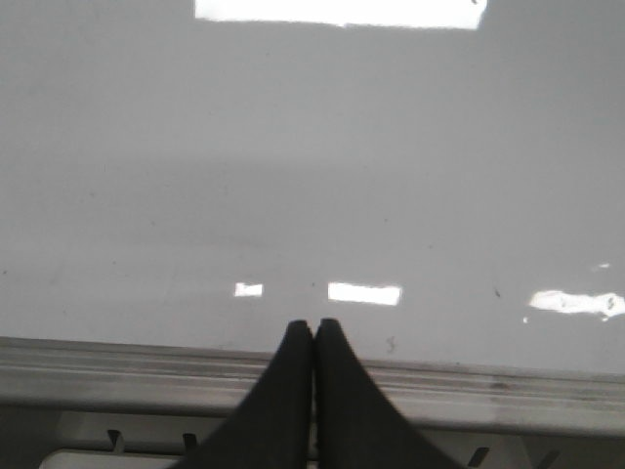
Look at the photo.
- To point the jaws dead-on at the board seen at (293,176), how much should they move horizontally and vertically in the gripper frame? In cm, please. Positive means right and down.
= (-0.8, -2.9)
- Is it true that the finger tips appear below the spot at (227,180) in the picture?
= yes
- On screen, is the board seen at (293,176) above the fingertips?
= yes
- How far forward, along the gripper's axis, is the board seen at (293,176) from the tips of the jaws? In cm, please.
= 6.2
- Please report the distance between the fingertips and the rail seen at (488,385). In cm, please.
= 7.7
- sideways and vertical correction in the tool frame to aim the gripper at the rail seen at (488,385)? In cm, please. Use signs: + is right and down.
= (5.8, 3.7)
